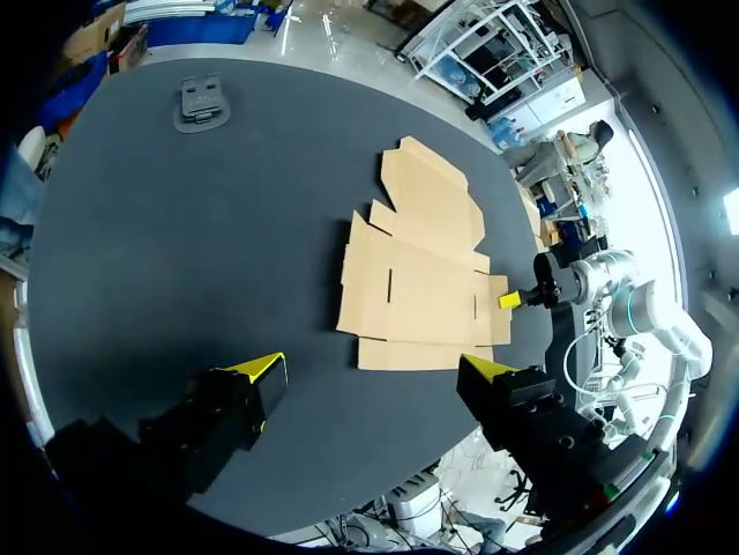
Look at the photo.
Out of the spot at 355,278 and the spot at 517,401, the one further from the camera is the spot at 355,278.
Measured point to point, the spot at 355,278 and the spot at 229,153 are 8.5 inches apart.
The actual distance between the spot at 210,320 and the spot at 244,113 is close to 10.5 inches.
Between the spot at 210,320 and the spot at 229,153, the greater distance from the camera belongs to the spot at 229,153.
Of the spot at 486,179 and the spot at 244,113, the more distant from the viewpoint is the spot at 486,179.
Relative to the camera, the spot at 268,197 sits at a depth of 9.8 inches.
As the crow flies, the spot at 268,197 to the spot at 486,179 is 22.0 inches.
